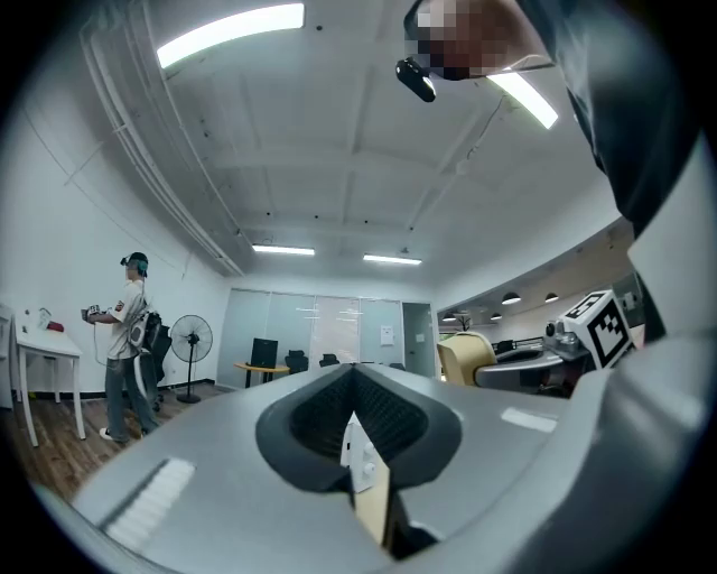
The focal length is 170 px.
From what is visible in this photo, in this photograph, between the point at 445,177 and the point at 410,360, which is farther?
the point at 410,360

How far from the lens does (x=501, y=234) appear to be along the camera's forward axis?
290.4 cm

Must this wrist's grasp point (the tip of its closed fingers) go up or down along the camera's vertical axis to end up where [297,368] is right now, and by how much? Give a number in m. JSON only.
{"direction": "down", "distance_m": 1.727}

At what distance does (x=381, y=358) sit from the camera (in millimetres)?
3940

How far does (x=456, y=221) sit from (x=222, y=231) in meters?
5.341

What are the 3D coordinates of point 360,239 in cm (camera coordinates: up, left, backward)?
(112.9, -8.4, -414.6)

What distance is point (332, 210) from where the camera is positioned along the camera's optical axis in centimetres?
336.9

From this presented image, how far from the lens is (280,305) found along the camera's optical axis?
3.929m

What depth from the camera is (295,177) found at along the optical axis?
8.584 feet

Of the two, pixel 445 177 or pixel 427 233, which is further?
pixel 427 233

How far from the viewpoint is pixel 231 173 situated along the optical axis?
229.6cm

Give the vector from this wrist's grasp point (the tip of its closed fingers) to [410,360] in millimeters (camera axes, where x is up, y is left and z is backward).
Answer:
(-2136, -1534, -4372)

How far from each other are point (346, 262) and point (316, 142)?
3.003 metres

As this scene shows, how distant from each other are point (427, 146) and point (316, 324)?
4.173 metres

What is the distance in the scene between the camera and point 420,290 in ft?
15.641

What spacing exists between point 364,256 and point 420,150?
83.16 inches

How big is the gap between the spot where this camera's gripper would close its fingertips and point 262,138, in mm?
3174

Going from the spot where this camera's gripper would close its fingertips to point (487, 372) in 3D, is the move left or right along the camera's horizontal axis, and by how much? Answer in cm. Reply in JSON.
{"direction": "right", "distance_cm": 14.8}

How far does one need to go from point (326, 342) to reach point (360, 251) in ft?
8.220

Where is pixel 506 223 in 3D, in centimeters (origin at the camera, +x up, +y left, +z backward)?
(128.9, -318.5, -277.1)

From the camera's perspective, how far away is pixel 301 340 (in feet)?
12.243

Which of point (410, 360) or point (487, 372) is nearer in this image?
point (487, 372)

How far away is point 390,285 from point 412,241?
1.334m

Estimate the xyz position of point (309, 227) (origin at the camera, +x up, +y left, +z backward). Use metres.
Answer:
(1.306, 1.070, -3.658)

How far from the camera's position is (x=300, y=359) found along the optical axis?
3.403 meters

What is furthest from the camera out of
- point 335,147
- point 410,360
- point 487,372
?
point 410,360

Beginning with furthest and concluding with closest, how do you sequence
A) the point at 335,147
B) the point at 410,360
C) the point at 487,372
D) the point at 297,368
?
the point at 410,360 → the point at 297,368 → the point at 335,147 → the point at 487,372
